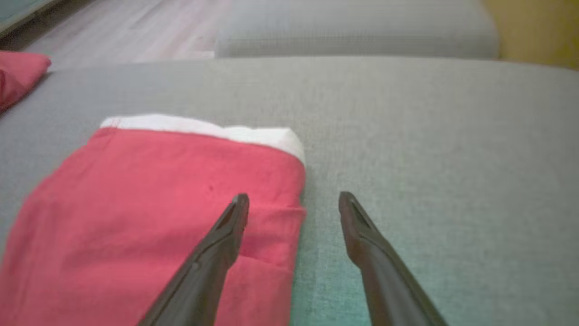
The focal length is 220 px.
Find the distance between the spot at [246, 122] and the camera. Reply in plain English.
The estimated depth of the spot at [246, 122] from the camera is 211 mm.

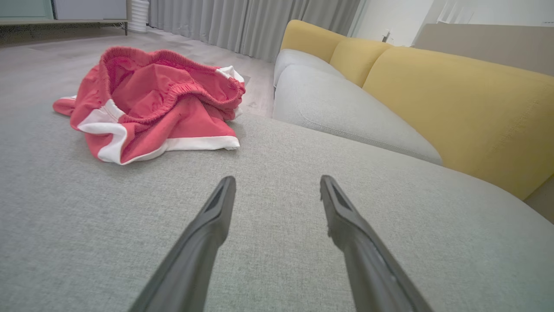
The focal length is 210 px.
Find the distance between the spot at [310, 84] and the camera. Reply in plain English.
The estimated depth of the spot at [310, 84] from the camera is 957 mm.

